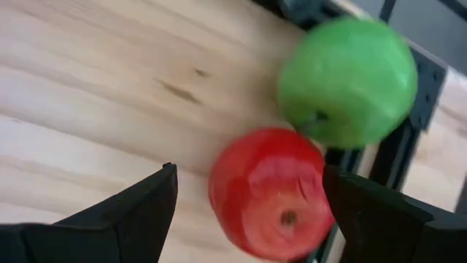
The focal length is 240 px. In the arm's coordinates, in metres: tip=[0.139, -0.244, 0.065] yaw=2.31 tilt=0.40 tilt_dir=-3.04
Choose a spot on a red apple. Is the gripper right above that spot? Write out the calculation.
Red apple: pixel (270, 193)
Where the gripper would land: (239, 163)
Gap right in the picture ≈ 0.014 m
Gap up in the picture ≈ -0.014 m
Picture right, in the arm's axes = (cos(yaw), sin(yaw)) = (cos(2.31), sin(2.31)) = (-0.674, 0.739)
Picture up, in the arm's axes = (-sin(yaw), cos(yaw)) = (-0.739, -0.674)
Move = gap right * picture right + gap up * picture up = 0.014 * (-0.674, 0.739) + (-0.014) * (-0.739, -0.674) = (0.001, 0.020) m
Goal = tip + move = (0.139, -0.244) + (0.001, 0.020) = (0.140, -0.224) m
Distance to move = sqrt(0.001^2 + 0.020^2) = 0.02002 m
Lined up (within 0.02 m)? 0.02002 >= 0.02, so no
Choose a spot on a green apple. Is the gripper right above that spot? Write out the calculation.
Green apple: pixel (346, 81)
Where the gripper would land: (239, 163)
Gap right in the picture ≈ 0.058 m
Gap up in the picture ≈ 0.047 m
Picture right, in the arm's axes = (cos(yaw), sin(yaw)) = (cos(2.31), sin(2.31)) = (-0.674, 0.739)
Picture up, in the arm's axes = (-sin(yaw), cos(yaw)) = (-0.739, -0.674)
Move = gap right * picture right + gap up * picture up = 0.058 * (-0.674, 0.739) + 0.047 * (-0.739, -0.674) = (-0.074, 0.011) m
Goal = tip + move = (0.139, -0.244) + (-0.074, 0.011) = (0.065, -0.233) m
Distance to move = sqrt((-0.074)^2 + 0.011^2) = 0.075 m
Lined up (within 0.02 m)? 0.075 >= 0.02, so no
